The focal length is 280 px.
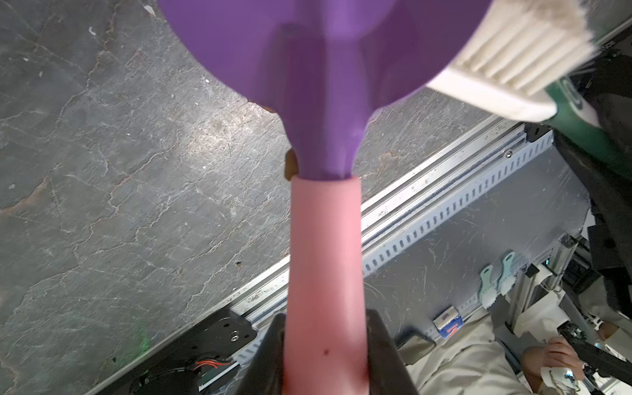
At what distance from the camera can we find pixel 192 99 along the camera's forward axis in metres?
0.18

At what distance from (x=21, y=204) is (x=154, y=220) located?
7.2cm

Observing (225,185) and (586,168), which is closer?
(586,168)

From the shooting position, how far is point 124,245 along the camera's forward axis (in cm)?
22.4

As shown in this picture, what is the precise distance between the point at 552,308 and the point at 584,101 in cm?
98.0

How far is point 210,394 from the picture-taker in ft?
1.11

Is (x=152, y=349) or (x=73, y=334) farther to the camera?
(x=152, y=349)

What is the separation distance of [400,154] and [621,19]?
0.30 m

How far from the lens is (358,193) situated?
0.07m

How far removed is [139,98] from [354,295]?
17.0cm

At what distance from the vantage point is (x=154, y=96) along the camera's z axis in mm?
169

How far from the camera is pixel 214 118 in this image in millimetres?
191

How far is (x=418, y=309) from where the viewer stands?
54.6 centimetres

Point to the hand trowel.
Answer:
(316,18)

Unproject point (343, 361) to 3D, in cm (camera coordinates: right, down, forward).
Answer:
(0.6, 3.5, 6.8)

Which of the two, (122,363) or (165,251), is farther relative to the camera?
(122,363)

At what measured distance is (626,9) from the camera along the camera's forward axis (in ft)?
0.93

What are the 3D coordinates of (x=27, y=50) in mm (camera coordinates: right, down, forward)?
(-142, -68, 137)
